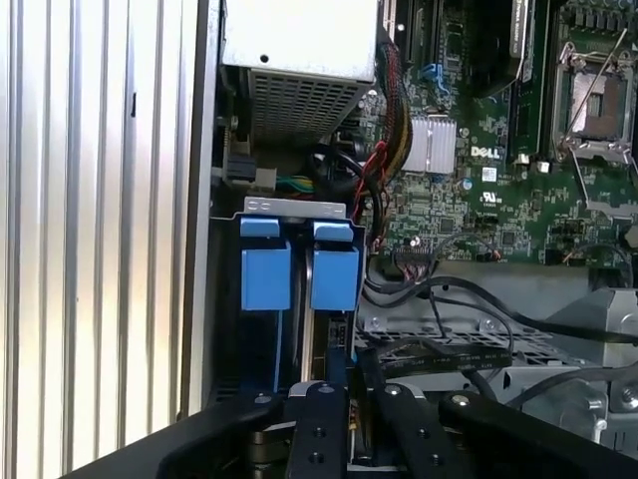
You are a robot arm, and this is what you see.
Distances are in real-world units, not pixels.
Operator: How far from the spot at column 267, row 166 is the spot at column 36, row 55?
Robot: 7.4 inches.
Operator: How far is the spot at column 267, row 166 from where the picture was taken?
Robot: 11.8 inches.
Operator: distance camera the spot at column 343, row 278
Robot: 6.9 inches.
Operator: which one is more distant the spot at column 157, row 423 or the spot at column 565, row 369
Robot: The spot at column 157, row 423.
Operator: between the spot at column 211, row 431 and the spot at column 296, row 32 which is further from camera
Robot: The spot at column 296, row 32.
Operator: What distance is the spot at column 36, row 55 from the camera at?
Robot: 11.3 inches.
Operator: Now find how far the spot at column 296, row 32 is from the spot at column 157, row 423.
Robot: 11.9 inches.
